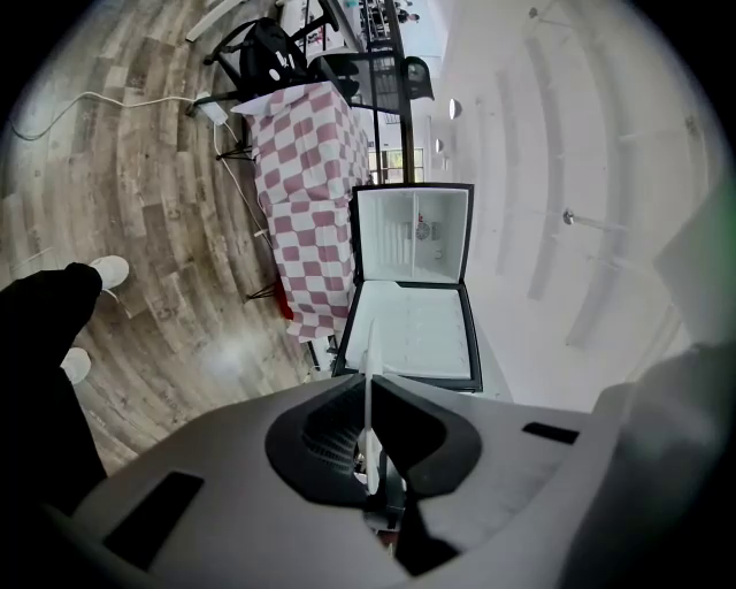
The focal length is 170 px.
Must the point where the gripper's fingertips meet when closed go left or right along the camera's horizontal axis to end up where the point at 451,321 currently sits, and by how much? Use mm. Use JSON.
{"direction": "right", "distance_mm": 290}

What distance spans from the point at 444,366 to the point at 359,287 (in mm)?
423

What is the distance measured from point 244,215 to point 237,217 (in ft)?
0.205

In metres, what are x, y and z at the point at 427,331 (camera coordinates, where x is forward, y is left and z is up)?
(0.569, -0.204, -0.134)

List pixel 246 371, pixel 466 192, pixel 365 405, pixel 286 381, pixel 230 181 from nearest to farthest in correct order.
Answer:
pixel 365 405 < pixel 466 192 < pixel 230 181 < pixel 246 371 < pixel 286 381

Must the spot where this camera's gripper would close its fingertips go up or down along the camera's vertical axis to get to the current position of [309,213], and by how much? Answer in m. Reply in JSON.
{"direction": "up", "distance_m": 0.349}

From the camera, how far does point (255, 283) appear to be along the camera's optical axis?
3.617 ft

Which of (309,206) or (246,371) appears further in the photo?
(246,371)

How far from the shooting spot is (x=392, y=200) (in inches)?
31.33

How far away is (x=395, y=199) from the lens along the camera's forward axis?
0.790 metres

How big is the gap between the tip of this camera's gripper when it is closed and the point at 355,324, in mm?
498

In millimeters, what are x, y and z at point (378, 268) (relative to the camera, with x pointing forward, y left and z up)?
(889, -58, 125)

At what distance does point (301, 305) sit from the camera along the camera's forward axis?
32.30 inches

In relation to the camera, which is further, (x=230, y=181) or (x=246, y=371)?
(x=246, y=371)

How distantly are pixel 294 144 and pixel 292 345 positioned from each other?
1.598m

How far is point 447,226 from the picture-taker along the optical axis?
0.787m

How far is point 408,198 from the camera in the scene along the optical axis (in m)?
0.774

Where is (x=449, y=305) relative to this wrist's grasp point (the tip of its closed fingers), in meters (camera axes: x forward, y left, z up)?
(0.512, -0.301, 0.005)

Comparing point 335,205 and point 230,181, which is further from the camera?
point 230,181

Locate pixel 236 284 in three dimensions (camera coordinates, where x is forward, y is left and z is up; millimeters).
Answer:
(939, 823, 50)

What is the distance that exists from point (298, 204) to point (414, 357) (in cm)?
68.1

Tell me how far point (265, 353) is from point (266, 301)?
1.344 feet

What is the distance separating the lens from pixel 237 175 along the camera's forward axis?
0.808m

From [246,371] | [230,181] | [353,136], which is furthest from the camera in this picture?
[246,371]

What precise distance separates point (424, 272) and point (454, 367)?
46.2 centimetres

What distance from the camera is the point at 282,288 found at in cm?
131.5

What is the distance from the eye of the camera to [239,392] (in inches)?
35.96
